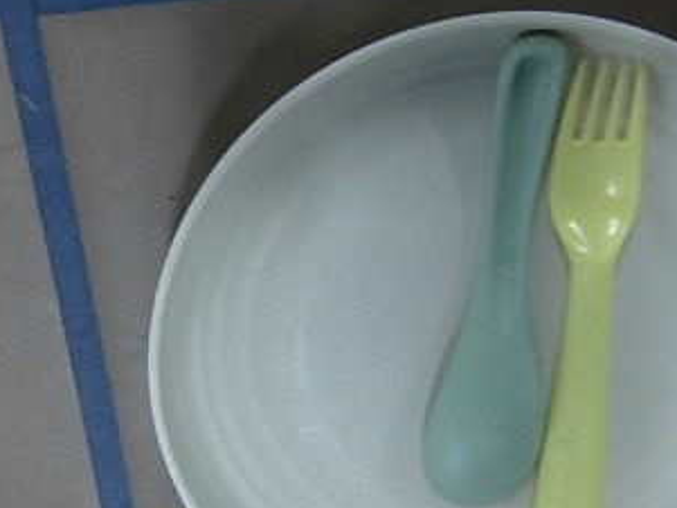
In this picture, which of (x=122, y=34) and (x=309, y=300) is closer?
(x=122, y=34)

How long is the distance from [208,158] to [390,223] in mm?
55

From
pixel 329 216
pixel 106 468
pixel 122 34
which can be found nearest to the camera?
pixel 122 34

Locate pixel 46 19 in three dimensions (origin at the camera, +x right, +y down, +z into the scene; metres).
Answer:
(-0.077, -0.062, 0.280)

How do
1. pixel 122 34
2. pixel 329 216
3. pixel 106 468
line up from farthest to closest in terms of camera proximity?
pixel 106 468 > pixel 329 216 > pixel 122 34

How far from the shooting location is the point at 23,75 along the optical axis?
28.4 cm

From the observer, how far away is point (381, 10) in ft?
0.928

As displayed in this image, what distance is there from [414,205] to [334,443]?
0.083 m

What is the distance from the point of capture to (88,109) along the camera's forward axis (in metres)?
0.289

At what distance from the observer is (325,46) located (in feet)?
0.937

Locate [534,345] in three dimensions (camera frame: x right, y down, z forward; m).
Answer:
(0.059, 0.027, 0.314)

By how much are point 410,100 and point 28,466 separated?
0.539ft

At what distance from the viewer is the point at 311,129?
29.2 cm

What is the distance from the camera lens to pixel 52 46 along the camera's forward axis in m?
0.282

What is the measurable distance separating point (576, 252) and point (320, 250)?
73 mm

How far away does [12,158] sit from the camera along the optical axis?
292 millimetres

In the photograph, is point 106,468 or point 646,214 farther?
point 106,468

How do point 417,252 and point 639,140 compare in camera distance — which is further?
point 417,252

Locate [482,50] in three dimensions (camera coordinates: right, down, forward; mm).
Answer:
(38, -54, 283)

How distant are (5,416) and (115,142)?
95mm

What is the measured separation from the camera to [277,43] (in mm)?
285

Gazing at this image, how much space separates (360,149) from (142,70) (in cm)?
6.3

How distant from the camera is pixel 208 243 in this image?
0.297 meters
